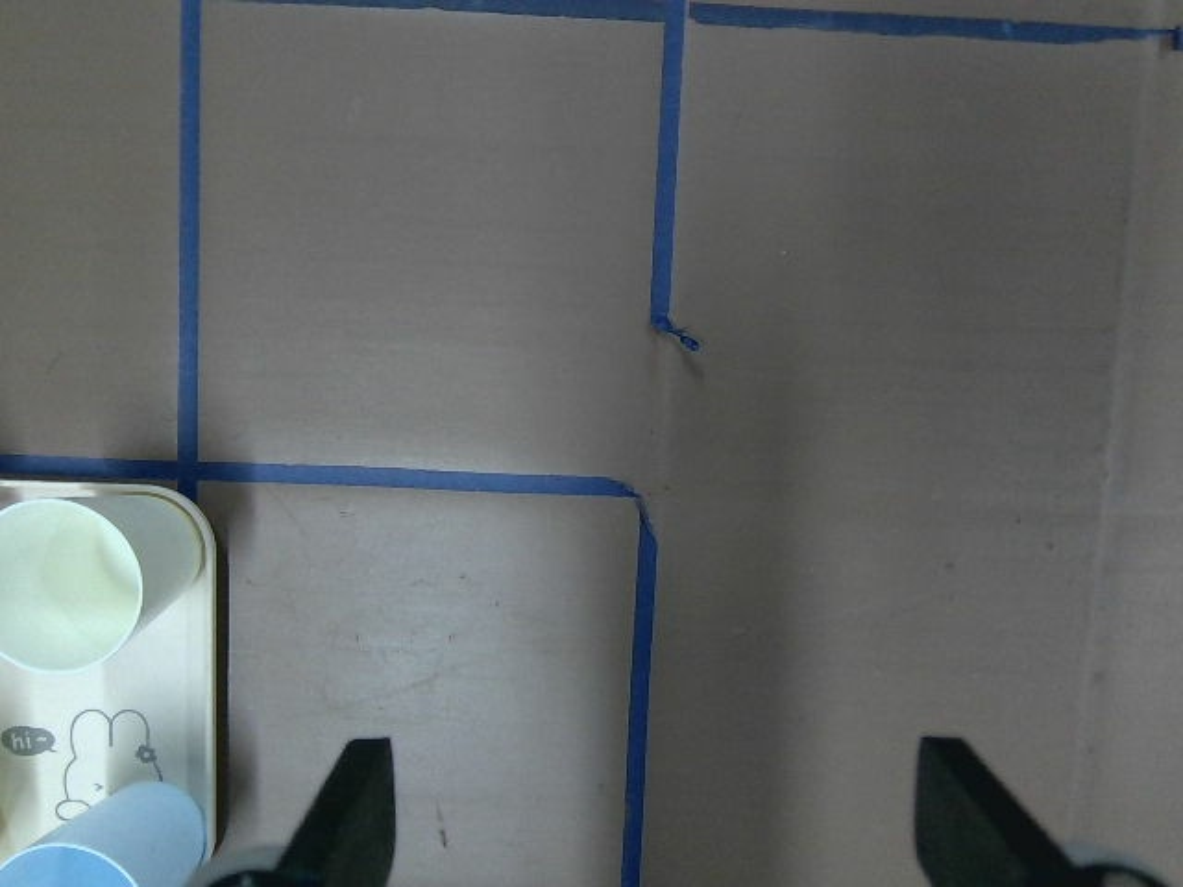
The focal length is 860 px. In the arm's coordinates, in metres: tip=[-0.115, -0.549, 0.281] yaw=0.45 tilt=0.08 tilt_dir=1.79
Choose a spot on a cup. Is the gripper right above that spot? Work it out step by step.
Cup: pixel (93, 568)
Where the gripper would land: (614, 536)
Gap right in the image ≈ -0.273 m
Gap up in the image ≈ -0.011 m
Image right, in the arm's axes = (cos(yaw), sin(yaw)) = (cos(0.45), sin(0.45)) = (0.900, 0.435)
Image up, in the arm's axes = (-sin(yaw), cos(yaw)) = (-0.435, 0.900)
Move = gap right × image right + gap up × image up = -0.273 × (0.900, 0.435) + (-0.011) × (-0.435, 0.900) = (-0.241, -0.129) m
Target = tip + move = (-0.115, -0.549) + (-0.241, -0.129) = (-0.356, -0.678) m
Length of the move = √((-0.241)² + (-0.129)²) = 0.273 m
Lined up (within 0.02 m)? 0.273 ≥ 0.02, so no
